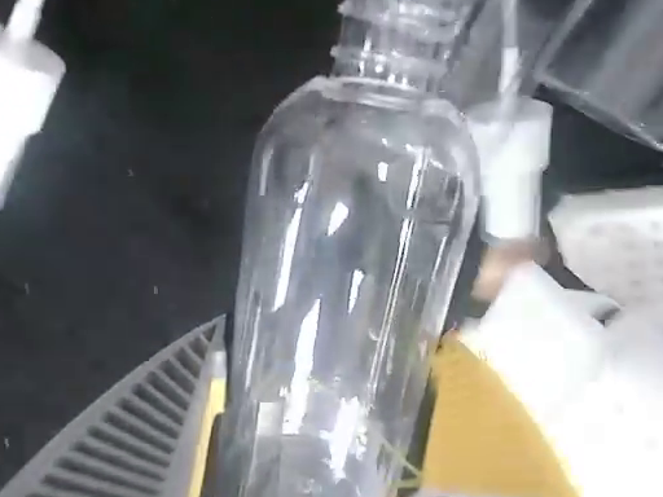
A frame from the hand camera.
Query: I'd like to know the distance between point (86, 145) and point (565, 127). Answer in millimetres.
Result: About 149 mm
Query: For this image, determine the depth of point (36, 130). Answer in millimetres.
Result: About 157 mm
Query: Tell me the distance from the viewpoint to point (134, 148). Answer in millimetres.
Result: About 169 mm
